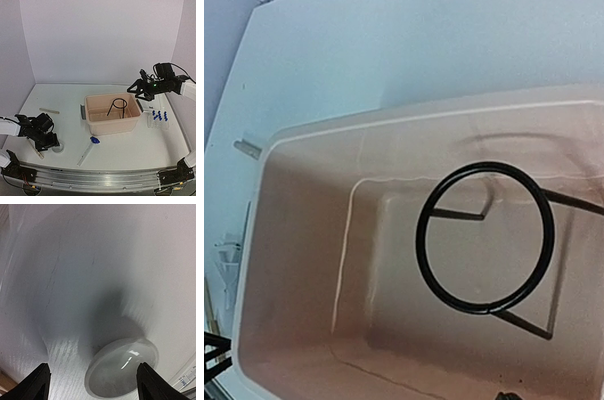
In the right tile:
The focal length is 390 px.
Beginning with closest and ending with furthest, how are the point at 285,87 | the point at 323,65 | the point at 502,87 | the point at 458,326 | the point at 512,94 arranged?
the point at 512,94
the point at 458,326
the point at 502,87
the point at 323,65
the point at 285,87

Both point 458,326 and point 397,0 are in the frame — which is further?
point 397,0

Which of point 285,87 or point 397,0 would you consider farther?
point 285,87

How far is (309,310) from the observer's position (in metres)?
0.346

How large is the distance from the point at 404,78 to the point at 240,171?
337 mm

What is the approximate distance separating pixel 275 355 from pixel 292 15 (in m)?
0.573

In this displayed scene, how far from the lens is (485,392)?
0.978 feet

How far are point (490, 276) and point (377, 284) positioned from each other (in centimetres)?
12.6

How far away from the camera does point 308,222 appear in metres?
0.345

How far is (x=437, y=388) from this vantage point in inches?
12.43

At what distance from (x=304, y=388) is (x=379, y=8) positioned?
0.463m

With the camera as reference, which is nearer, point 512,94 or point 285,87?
point 512,94

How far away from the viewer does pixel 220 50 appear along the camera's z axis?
2.381 ft

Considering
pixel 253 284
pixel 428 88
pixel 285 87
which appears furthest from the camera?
pixel 285 87

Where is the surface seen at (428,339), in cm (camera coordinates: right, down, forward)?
(2.5, 12.9, 34.8)

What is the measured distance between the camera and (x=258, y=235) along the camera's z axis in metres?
0.306

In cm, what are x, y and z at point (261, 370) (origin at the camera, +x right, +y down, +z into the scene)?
(-11.6, 14.2, 28.8)

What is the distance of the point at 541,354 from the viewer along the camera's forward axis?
0.286 m

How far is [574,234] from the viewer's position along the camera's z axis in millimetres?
293

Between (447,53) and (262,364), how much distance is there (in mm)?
360

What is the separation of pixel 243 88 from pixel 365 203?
1.451 ft

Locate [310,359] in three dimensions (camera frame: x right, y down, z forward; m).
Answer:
(-0.084, 0.148, 0.334)

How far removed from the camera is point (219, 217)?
0.630 metres
